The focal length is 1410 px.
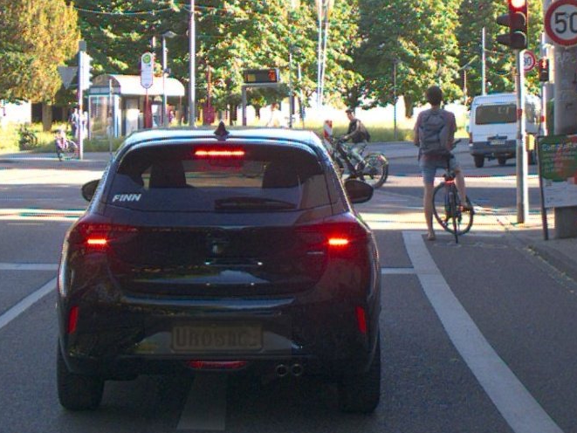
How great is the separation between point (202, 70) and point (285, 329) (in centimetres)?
6932

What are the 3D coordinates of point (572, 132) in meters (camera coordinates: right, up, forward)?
(7.66, 2.18, 38.04)

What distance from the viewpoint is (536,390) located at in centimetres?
821

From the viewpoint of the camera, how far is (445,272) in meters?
14.0

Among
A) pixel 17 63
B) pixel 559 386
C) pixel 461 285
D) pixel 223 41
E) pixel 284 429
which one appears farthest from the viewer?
pixel 223 41

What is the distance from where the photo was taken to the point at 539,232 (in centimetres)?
1865

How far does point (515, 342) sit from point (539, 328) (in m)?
0.66

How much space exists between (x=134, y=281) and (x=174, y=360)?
0.42 metres

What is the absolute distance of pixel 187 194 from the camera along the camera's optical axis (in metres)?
7.11

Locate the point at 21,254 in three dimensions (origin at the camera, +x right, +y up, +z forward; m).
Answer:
(-2.92, -0.40, 15.38)

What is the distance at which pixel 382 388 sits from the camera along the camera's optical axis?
24.0 ft

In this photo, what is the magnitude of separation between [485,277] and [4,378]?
6.49 metres

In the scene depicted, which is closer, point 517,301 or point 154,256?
point 154,256

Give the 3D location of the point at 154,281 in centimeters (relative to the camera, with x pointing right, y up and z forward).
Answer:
(-65, -30, 693)

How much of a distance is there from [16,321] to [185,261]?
3.89m

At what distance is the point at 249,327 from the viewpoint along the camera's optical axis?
6.92 m

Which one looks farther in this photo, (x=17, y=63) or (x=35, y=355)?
(x=17, y=63)

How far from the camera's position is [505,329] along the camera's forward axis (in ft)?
33.7

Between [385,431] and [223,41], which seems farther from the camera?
[223,41]

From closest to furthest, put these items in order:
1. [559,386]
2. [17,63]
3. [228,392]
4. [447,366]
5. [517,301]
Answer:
[228,392] < [559,386] < [447,366] < [517,301] < [17,63]

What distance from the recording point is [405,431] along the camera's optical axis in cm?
709

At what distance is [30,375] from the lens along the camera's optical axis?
8327mm

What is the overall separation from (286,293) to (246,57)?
69.3 metres
